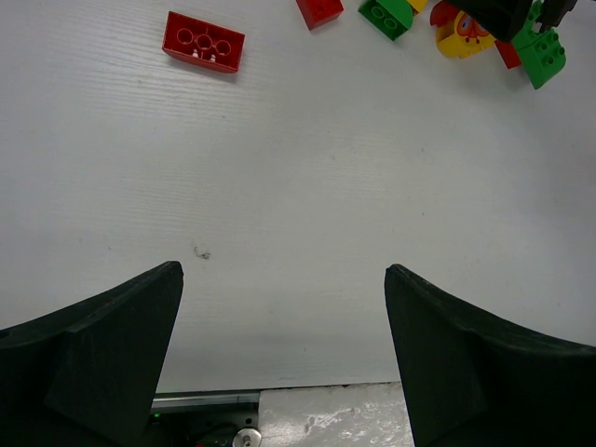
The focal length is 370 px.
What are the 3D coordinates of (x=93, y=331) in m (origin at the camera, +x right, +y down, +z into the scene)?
(-0.048, 0.024, 0.086)

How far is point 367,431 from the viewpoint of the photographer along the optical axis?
0.409 metres

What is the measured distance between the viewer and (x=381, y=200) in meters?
0.379

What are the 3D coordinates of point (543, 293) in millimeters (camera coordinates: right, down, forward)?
(309, 80, 446)

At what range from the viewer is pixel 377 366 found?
40.3 cm

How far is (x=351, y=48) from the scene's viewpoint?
353 millimetres

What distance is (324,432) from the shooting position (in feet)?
1.300

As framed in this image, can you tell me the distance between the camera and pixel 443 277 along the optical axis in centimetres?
40.9

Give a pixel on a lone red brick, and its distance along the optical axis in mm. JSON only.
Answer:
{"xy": [204, 42], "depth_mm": 312}

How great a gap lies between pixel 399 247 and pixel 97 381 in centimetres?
34.3

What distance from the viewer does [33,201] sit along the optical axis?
305mm

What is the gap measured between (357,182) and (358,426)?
10.64 inches

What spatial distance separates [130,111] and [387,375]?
37.6cm

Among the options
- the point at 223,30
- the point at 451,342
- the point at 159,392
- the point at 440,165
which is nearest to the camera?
the point at 451,342

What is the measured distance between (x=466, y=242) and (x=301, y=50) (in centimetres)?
27.2

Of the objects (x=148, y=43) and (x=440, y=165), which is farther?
(x=440, y=165)

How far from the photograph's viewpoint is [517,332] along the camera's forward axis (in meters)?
0.078

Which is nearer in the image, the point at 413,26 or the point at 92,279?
the point at 92,279
